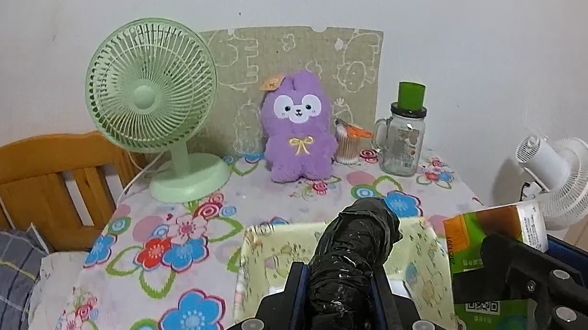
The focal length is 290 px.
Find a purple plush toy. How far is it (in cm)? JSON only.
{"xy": [298, 127], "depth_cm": 52.6}
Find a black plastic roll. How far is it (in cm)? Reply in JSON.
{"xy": [351, 291], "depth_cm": 9.5}
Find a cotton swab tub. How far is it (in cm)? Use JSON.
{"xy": [351, 144], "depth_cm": 60.1}
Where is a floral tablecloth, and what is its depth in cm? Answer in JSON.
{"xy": [179, 258], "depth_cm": 36.9}
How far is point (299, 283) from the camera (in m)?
0.101
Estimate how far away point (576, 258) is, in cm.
9.6
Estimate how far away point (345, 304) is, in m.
0.092
